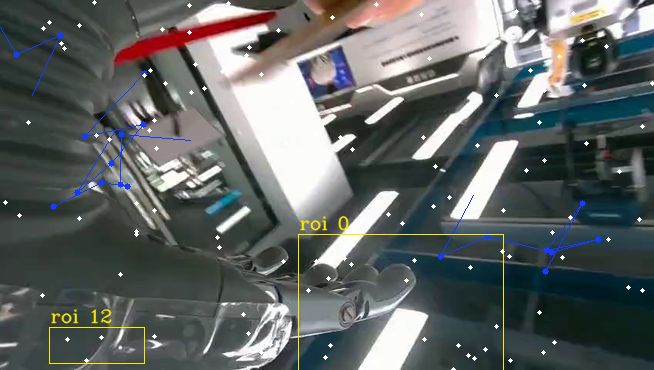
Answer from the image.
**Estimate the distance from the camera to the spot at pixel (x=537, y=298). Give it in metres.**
I'd estimate 1.87 m.

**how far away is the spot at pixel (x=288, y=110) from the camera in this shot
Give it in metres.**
Roughly 3.35 m.

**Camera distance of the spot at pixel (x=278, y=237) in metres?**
Roughly 3.65 m from the viewpoint.

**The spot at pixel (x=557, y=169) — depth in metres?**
Around 2.68 m.

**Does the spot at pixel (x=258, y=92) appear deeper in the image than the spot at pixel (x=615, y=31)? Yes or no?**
yes

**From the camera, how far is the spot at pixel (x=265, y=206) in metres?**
Estimated at 3.68 m.

